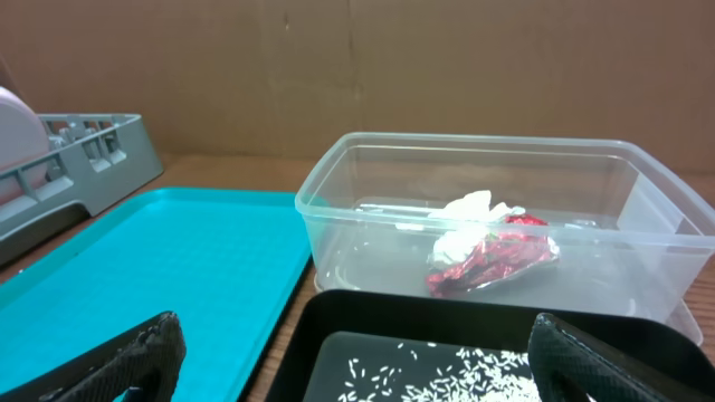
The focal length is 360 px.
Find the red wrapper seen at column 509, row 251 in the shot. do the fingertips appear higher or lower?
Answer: In the shot, the fingertips appear lower than the red wrapper seen at column 509, row 251.
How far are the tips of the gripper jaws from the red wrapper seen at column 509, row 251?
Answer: I estimate 8 inches.
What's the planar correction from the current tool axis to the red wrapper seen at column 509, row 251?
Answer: You'd move 5 inches right and 3 inches down.
